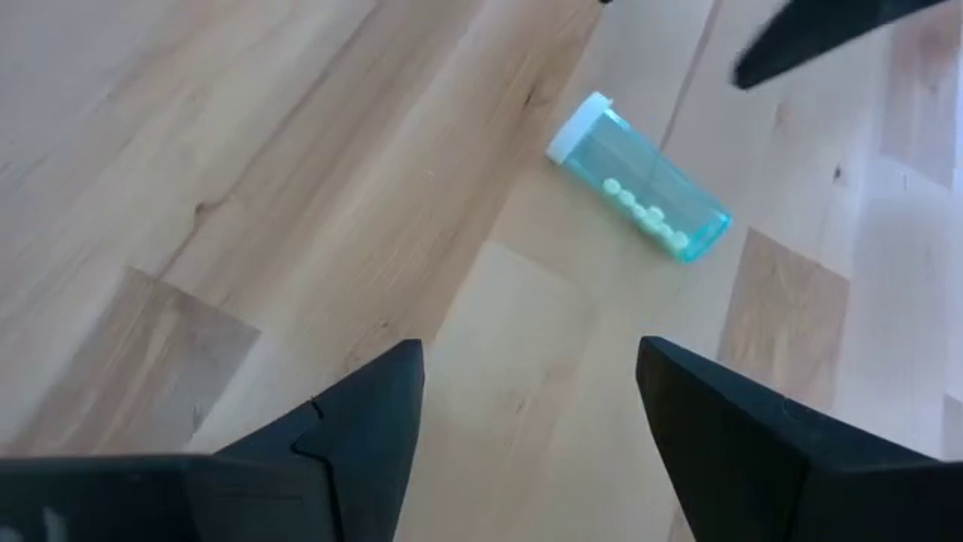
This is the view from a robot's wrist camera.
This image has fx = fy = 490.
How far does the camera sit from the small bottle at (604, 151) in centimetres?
17.8
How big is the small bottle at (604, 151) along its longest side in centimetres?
6.8
